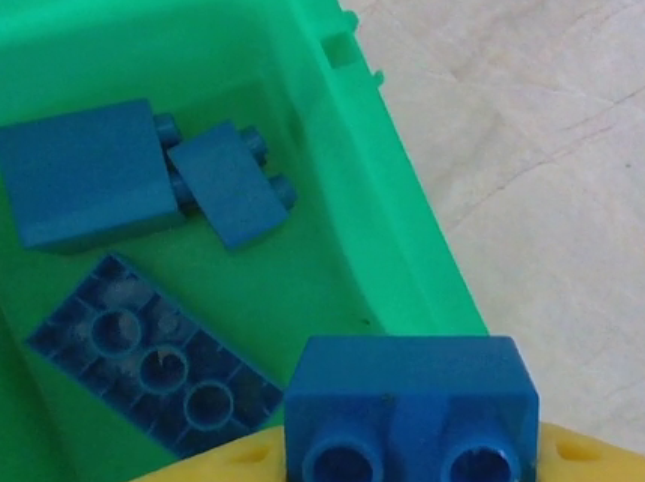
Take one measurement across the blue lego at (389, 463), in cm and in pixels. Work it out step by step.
True size ≈ 3.1 cm
Opposite edges: (287, 463), (535, 463)
Size in pixels = 535 − 287 = 248 px
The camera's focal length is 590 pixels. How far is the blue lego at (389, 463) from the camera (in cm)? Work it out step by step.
Distance from the camera = focal length × true size / size in pixels = 590 × 3.1 / 248 = 7.4 cm
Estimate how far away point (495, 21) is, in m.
0.22
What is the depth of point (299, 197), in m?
0.19
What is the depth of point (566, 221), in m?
0.22
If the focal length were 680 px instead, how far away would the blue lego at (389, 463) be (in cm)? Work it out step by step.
Distance from the camera = focal length × true size / size in pixels = 680 × 3.1 / 248 = 8.5 cm
